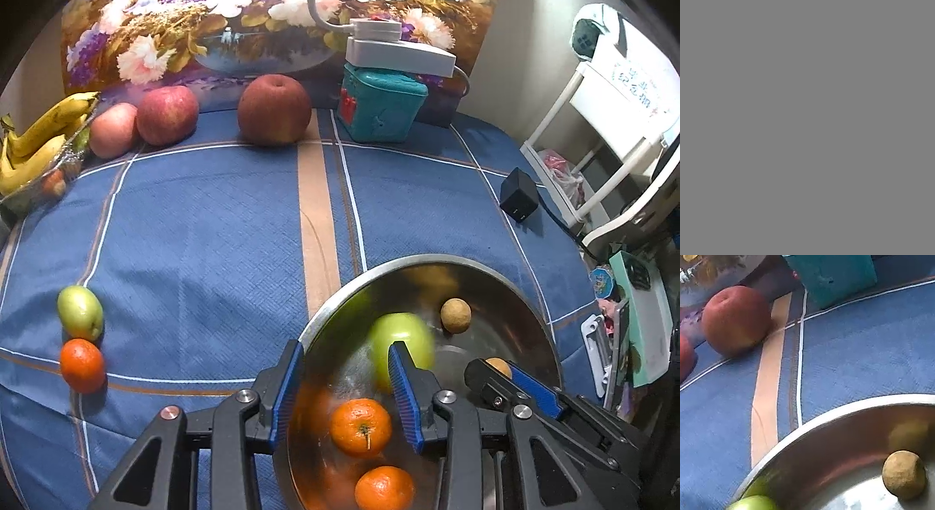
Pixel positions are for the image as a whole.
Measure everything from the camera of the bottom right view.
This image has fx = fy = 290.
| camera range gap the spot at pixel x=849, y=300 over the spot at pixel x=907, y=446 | 5.5 inches. |
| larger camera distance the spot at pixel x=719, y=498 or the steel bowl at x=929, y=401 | The spot at pixel x=719, y=498. |
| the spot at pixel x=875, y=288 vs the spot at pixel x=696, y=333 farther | The spot at pixel x=696, y=333. |
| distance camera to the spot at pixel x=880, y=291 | 11.1 inches. |
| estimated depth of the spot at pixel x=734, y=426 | 9.9 inches. |
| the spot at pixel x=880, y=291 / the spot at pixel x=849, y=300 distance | 1.3 inches. |
